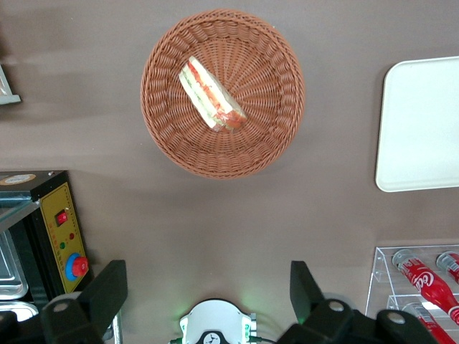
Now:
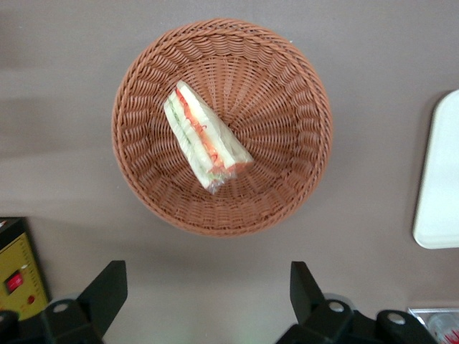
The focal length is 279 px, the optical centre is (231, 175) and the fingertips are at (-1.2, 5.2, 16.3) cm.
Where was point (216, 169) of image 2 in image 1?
[219, 114]
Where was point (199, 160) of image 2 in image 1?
[207, 109]
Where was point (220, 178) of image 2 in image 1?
[222, 122]
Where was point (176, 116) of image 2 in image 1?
[189, 82]
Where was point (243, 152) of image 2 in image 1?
[239, 108]
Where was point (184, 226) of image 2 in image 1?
[194, 170]
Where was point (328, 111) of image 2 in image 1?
[301, 76]
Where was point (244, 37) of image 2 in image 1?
[238, 22]
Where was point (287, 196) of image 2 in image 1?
[273, 146]
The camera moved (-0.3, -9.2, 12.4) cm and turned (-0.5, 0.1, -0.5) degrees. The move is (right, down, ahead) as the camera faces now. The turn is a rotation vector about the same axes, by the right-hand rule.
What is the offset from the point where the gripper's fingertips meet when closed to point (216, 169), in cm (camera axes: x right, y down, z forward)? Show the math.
In image 1: (219, 114)
Lens distortion: small
With the camera's turn undone = (219, 114) rotated by (0.5, -0.1, 0.5) degrees = (219, 111)
Disparity in y = 111 - 169 = -58 px
Pixels from centre = 111 - 175 = -64 px
Depth = (focal length * move down - pixels from centre * move ahead) / disparity = (279 * (-9.2) - (-64) * 12.4) / (-58) = (-2566.8 - (-793.6)) / (-58) = -1773.2 / (-58) = 30.6 cm
Right of the camera = (x - centre x) * depth / focal length = (216 - 231) * 30.6 / 279 = -1.6 cm
Down from the camera = (y - centre y) * depth / focal length = (169 - 175) * 30.6 / 279 = -0.7 cm
From the fingertips = (right, down, depth) - fingertips = (-1.6, -0.7, 30.6) - (-1.2, 5.2, 16.3) = (-0.4, -5.9, 14.3) cm
Is that point where the fingertips would close? no
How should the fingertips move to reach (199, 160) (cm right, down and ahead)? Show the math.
In image 1: (207, 109)
Lens distortion: small
With the camera's turn undone = (207, 109) rotated by (0.5, -0.1, 0.5) degrees = (207, 106)
Disparity in y = 106 - 160 = -54 px
Pixels from centre = 106 - 175 = -69 px
Depth = (focal length * move down - pixels from centre * move ahead) / disparity = (279 * (-9.2) - (-69) * 12.4) / (-54) = (-2566.8 - (-855.6)) / (-54) = -1711.2 / (-54) = 31.7 cm
Right of the camera = (x - centre x) * depth / focal length = (199 - 231) * 31.7 / 279 = -3.6 cm
Down from the camera = (y - centre y) * depth / focal length = (160 - 175) * 31.7 / 279 = -1.7 cm
From the fingertips = (right, down, depth) - fingertips = (-3.6, -1.7, 31.7) - (-1.2, 5.2, 16.3) = (-2.4, -6.9, 15.4) cm
Is that point where the fingertips would close? no
